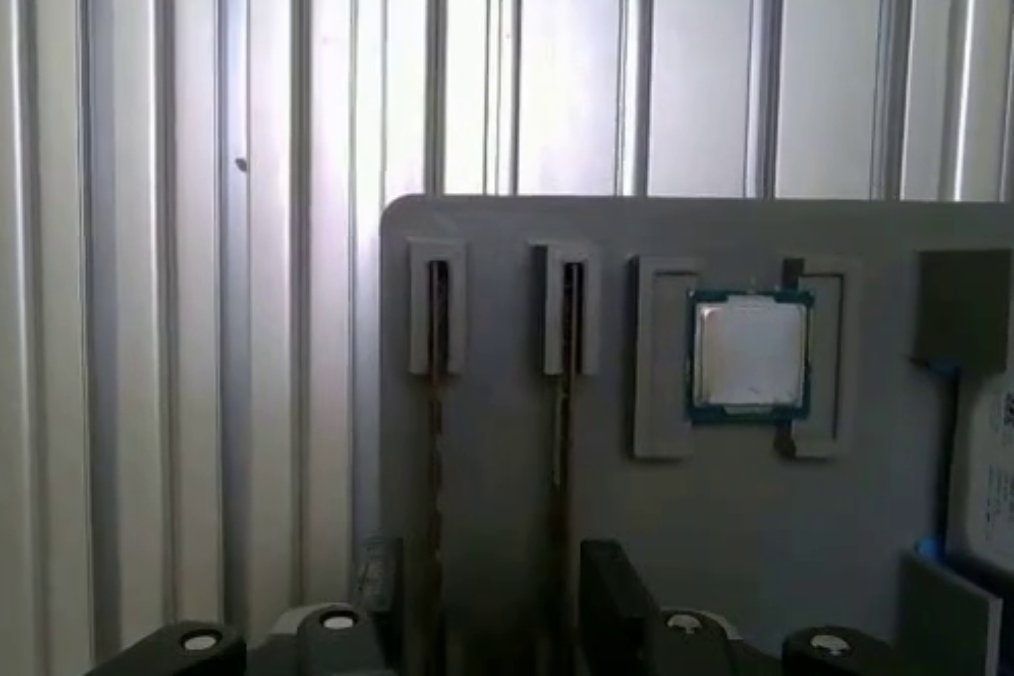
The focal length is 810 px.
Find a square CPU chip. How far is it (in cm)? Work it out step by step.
Position in the image: (748, 339)
Edges: (747, 421), (750, 292)
Apparent size = √((750 - 747)² + (421 - 292)²) = 129 px
True size ≈ 3.7 cm
Distance from the camera = focal length × true size / apparent size = 810 × 3.7 / 129 = 23.2 cm
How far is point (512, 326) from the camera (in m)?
0.234
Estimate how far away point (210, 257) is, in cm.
24.0
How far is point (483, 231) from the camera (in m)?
0.232
